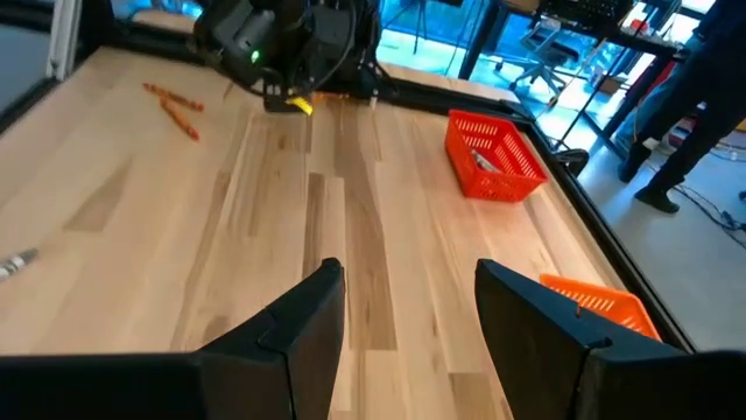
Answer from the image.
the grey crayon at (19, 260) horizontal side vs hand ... Left.
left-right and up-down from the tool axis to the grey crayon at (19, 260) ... 0.297 m to the left, 0.086 m down.
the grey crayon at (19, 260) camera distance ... 0.296 m.
